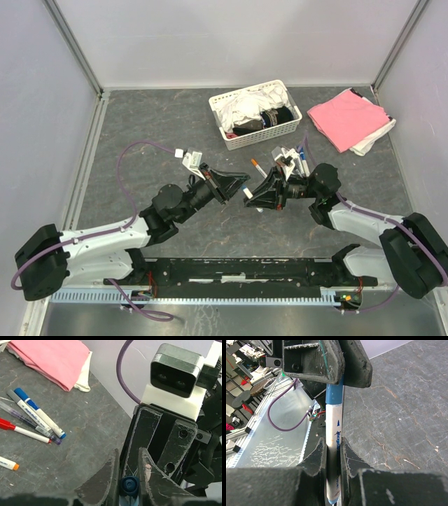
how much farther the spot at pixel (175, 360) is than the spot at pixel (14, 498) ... 14 cm
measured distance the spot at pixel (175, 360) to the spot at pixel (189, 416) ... 6 cm
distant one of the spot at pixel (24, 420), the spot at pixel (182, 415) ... the spot at pixel (24, 420)
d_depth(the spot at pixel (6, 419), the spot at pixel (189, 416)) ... 22 cm
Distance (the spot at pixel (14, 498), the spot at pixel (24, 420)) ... 44 cm
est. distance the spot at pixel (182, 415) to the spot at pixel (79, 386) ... 47 cm
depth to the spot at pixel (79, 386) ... 65 cm
